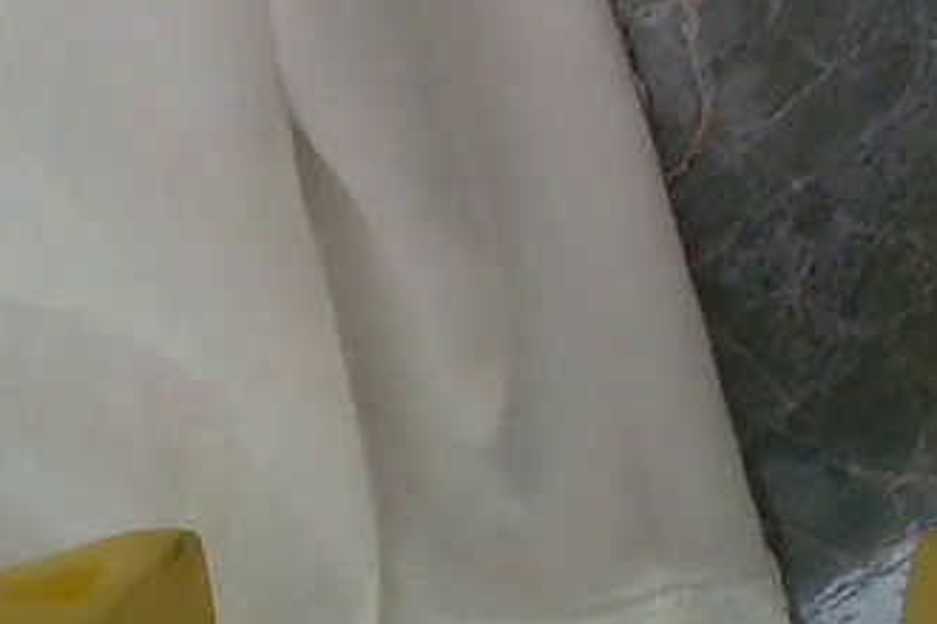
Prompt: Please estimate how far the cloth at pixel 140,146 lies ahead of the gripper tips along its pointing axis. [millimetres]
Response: 78 mm.

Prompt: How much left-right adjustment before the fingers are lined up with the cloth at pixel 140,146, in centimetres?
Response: 6.1 cm to the left.

